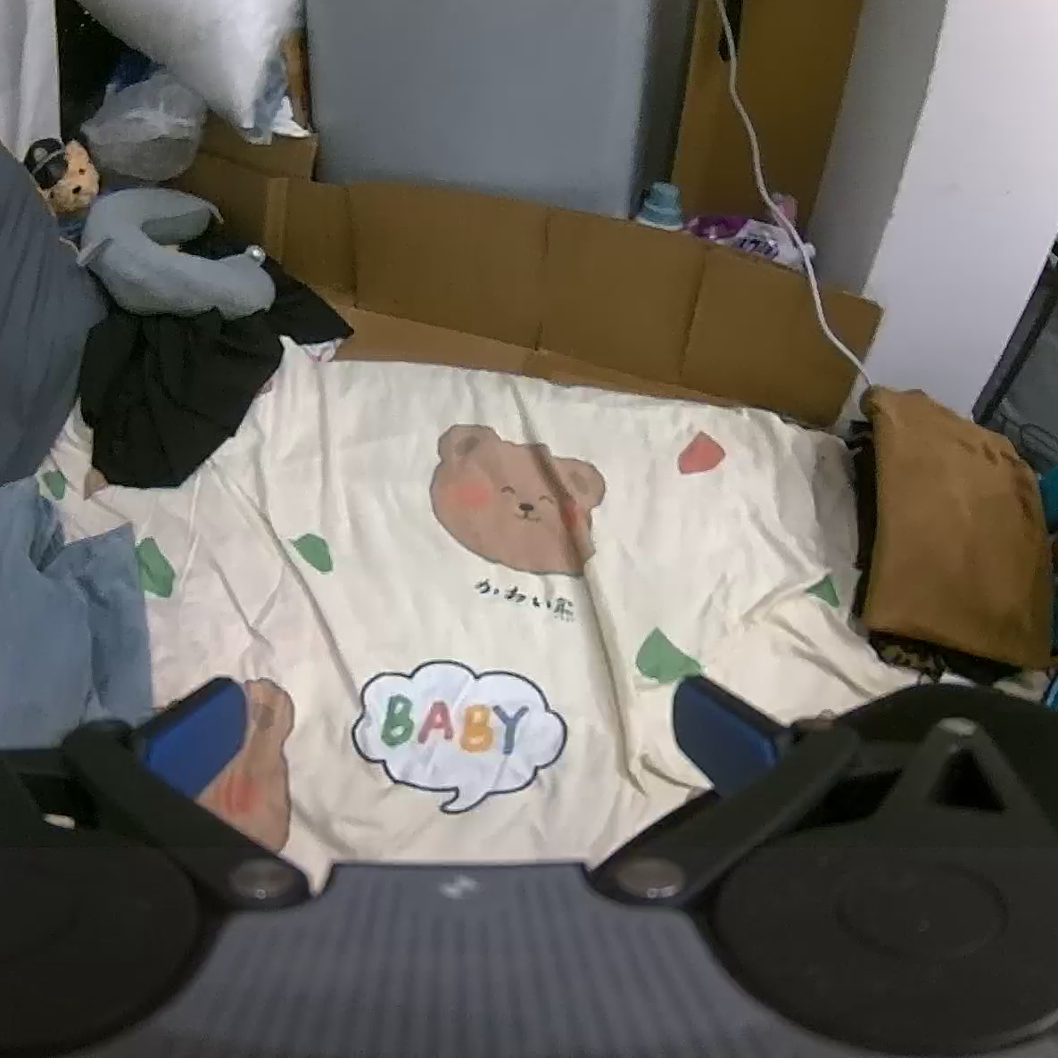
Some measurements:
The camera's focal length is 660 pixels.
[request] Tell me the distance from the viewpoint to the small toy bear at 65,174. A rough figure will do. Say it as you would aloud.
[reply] Six hundred eighty-two millimetres.
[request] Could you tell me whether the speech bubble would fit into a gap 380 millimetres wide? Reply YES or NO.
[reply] YES.
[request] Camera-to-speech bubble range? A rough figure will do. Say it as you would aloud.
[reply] Five hundred forty-nine millimetres.
